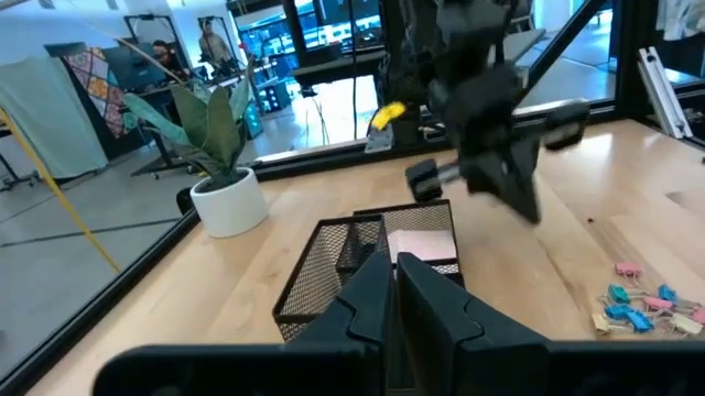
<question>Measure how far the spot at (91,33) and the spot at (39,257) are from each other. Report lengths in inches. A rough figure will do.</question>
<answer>Close to 119 in.</answer>
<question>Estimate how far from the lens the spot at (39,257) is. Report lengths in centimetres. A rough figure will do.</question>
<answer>That's 290 cm.</answer>
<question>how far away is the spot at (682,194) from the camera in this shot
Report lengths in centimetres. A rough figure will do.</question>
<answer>It's roughly 36 cm from the lens.</answer>
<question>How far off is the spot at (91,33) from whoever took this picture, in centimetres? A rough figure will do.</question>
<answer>Roughly 437 cm.</answer>
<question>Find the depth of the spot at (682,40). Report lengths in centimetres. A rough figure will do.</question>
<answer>The camera is 289 cm from the spot at (682,40).</answer>
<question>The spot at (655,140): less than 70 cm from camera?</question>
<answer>Yes</answer>
